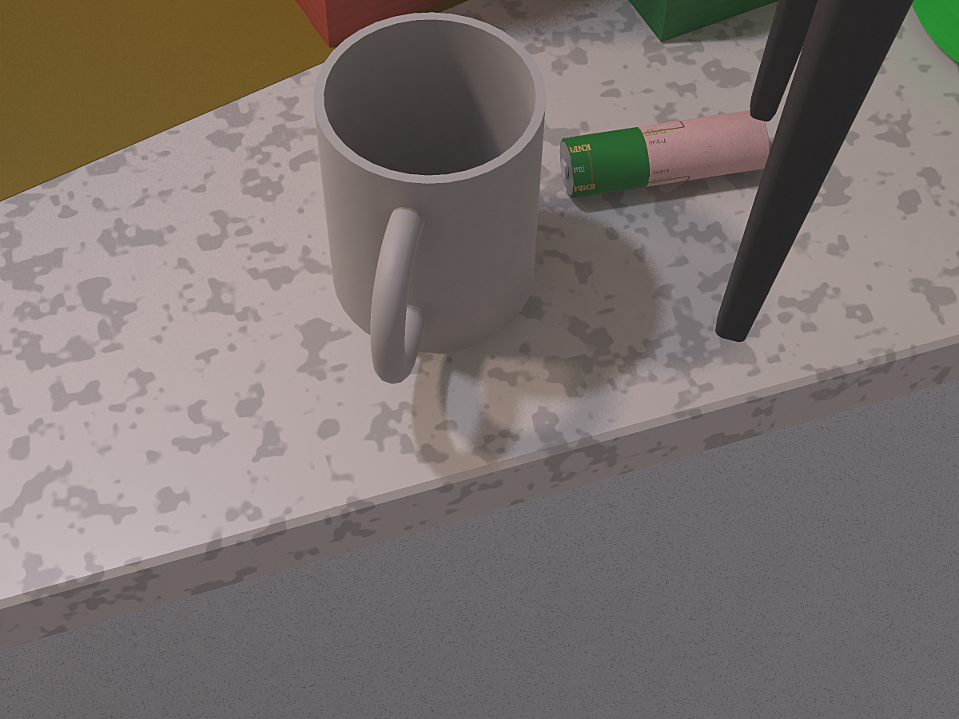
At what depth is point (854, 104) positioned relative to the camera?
22.8 centimetres

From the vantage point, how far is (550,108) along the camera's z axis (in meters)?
0.56

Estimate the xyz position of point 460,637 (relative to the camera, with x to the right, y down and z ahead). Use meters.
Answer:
(-0.017, 0.253, 1.395)

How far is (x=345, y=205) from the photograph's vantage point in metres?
0.46

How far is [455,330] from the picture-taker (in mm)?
493

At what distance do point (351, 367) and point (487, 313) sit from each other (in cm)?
4.8

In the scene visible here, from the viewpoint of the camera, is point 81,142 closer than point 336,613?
Yes

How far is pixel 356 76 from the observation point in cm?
47.3

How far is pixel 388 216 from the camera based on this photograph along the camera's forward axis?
0.45m

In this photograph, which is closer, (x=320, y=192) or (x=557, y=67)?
(x=320, y=192)

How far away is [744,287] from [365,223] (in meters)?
0.21

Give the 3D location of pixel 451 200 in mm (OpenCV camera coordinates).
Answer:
(-8, -45, 439)

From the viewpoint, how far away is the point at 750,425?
1.673 ft

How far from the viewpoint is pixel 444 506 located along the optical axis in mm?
488

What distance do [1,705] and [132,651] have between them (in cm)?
12.0

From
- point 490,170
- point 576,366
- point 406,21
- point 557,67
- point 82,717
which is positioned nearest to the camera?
point 490,170

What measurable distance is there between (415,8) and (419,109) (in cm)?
10.2
